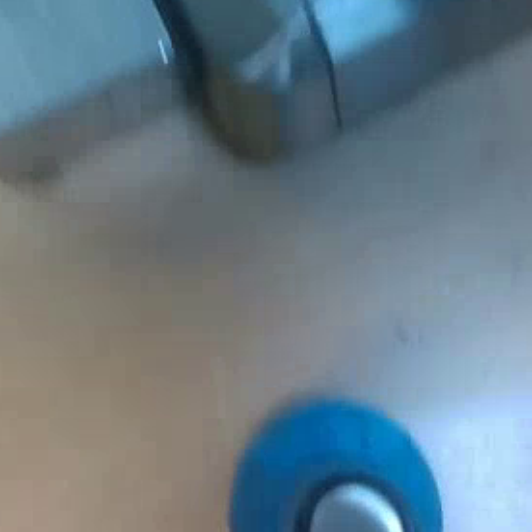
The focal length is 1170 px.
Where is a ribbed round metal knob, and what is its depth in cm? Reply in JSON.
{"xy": [349, 513], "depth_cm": 26.9}
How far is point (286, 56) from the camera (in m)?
0.258
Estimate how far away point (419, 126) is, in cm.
31.1
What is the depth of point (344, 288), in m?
0.303
